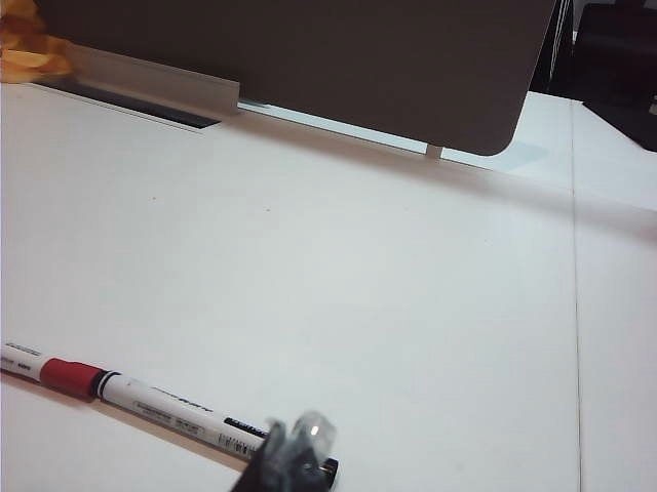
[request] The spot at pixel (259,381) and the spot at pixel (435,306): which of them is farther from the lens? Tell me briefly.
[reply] The spot at pixel (435,306), by depth.
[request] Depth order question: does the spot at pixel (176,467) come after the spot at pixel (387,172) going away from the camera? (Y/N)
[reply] N
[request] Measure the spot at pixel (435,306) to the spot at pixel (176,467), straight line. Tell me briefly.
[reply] Close to 227 mm.
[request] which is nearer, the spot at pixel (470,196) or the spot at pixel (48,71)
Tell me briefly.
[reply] The spot at pixel (470,196), I think.
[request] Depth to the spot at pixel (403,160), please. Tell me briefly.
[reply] It's roughly 679 mm from the lens.
